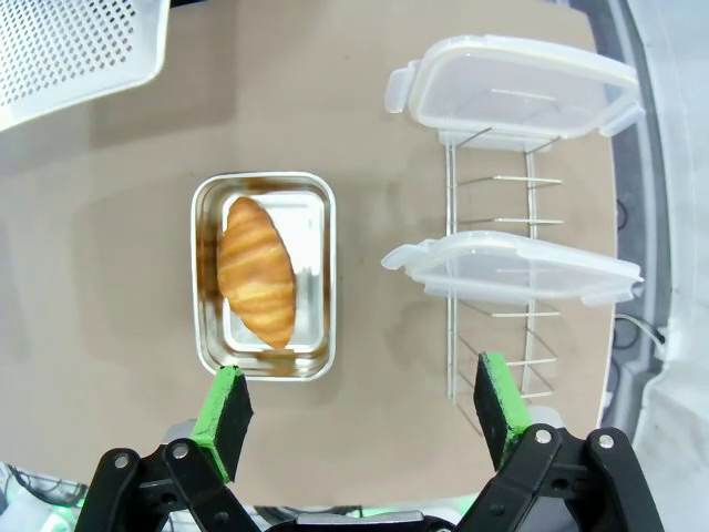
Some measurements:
**Is the lid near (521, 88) neither right of the centre nor in the exact middle of the photo?**
No

**Compared with the lid, which side edge of the frame is the golden croissant farther from, left or right?**
Right

